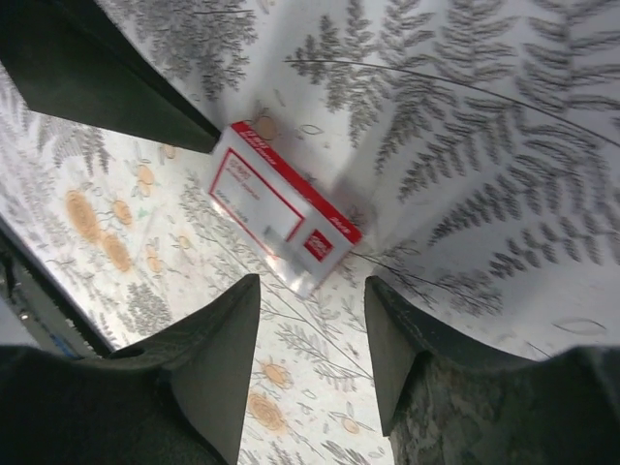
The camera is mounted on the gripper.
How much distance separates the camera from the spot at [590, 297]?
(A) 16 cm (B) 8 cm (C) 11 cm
C
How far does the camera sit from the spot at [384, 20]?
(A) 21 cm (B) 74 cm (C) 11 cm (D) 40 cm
C
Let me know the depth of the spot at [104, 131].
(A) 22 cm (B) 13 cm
A
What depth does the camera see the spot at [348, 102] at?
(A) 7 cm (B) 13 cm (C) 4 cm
B
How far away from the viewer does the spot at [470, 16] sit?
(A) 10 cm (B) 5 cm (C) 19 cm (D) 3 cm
A
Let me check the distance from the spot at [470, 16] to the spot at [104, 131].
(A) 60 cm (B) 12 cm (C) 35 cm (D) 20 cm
D
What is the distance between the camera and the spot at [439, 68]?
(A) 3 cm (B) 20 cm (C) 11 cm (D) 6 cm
C
